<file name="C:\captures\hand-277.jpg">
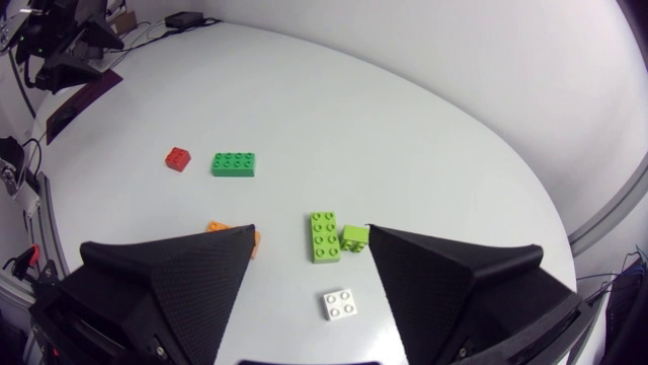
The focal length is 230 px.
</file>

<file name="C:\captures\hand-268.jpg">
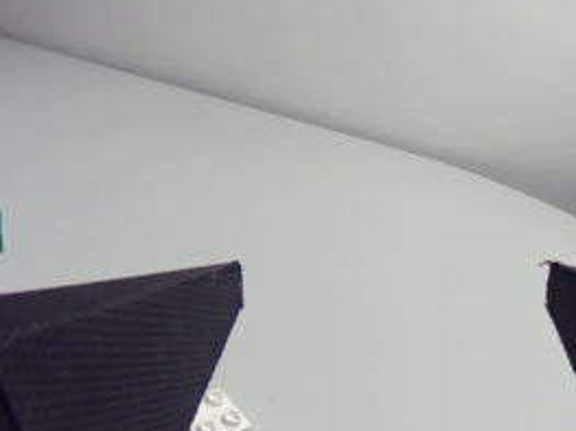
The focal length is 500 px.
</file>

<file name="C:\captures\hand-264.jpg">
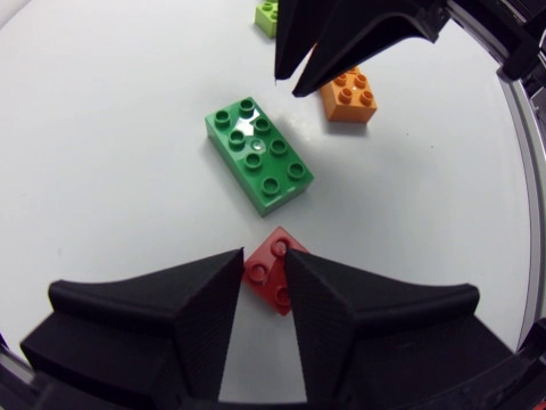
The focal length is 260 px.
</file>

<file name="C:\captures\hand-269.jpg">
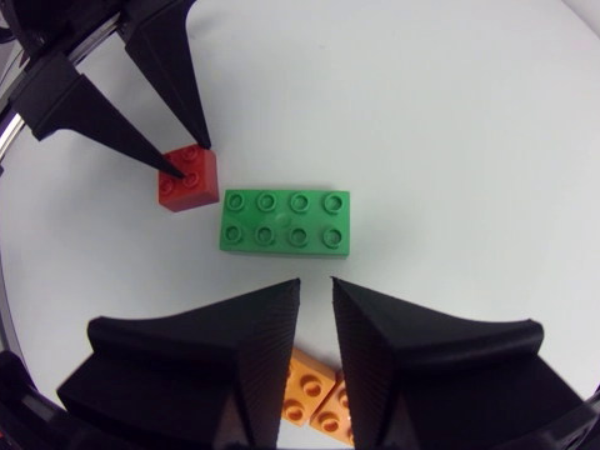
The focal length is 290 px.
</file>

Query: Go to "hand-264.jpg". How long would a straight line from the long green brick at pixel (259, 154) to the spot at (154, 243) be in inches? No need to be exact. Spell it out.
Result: Three inches
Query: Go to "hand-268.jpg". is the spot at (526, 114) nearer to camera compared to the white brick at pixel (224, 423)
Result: Nope
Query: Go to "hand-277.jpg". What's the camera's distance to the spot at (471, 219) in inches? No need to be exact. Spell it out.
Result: Thirteen inches
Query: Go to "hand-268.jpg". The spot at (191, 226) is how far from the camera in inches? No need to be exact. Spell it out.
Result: Eighteen inches
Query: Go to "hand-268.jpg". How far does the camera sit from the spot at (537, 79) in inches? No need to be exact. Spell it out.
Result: Twenty-seven inches
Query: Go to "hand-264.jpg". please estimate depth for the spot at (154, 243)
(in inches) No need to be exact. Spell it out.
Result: Five inches
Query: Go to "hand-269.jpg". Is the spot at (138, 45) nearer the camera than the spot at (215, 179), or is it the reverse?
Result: The spot at (138, 45)
